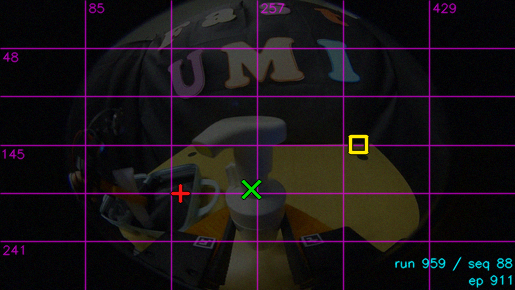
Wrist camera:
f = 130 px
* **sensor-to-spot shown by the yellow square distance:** 54.3 cm
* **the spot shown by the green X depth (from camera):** 8.1 cm
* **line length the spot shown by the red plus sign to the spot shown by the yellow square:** 85.3 cm
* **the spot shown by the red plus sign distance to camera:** 35.8 cm
